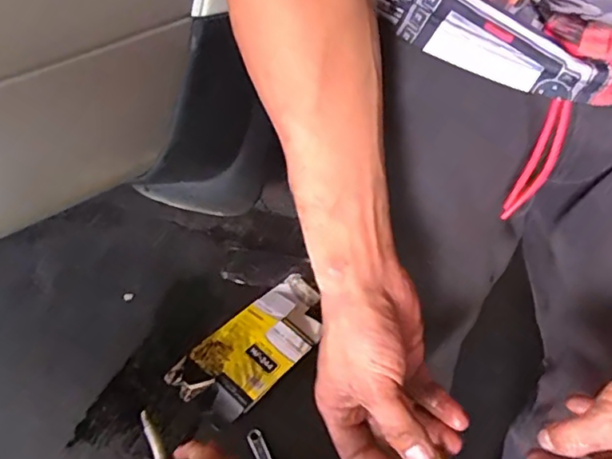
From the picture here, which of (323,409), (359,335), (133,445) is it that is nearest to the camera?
(359,335)

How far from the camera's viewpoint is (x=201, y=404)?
3.088 feet

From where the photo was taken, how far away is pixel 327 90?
1.067 ft

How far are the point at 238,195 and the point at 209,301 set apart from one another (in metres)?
0.35

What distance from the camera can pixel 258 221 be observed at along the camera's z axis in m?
1.23

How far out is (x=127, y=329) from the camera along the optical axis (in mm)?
1047

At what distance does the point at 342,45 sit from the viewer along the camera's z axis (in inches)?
12.71

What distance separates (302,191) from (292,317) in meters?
0.76

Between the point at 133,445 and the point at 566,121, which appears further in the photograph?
the point at 133,445

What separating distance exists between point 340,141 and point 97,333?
85.0cm

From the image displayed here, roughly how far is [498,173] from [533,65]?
0.10m

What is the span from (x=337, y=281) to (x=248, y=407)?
0.67 meters

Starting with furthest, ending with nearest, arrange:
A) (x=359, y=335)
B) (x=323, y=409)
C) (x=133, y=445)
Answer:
1. (x=133, y=445)
2. (x=323, y=409)
3. (x=359, y=335)

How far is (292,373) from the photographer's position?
971 mm

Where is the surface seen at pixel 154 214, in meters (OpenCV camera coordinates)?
(-0.335, -0.033, 1.222)

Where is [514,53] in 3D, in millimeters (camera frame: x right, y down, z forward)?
(137, -115, 363)

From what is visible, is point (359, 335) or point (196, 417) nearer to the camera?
point (359, 335)

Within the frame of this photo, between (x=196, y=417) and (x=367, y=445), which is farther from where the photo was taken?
(x=196, y=417)

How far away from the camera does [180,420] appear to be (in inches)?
36.41

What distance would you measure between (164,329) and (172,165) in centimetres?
43.3

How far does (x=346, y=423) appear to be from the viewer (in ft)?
1.17

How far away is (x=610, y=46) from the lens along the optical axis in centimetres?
34.6

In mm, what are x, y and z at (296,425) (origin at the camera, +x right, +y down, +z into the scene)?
(-15, 324, 915)
